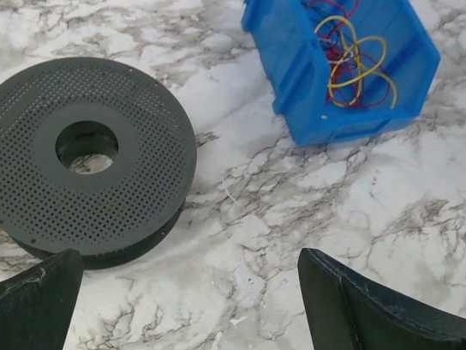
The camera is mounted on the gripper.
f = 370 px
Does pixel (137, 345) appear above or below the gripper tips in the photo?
below
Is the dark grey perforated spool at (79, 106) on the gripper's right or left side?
left
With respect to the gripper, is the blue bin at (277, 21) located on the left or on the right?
right
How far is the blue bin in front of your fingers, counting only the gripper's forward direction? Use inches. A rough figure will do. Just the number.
14
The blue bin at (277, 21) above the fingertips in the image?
yes
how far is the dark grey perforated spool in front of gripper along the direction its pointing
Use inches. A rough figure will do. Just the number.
8
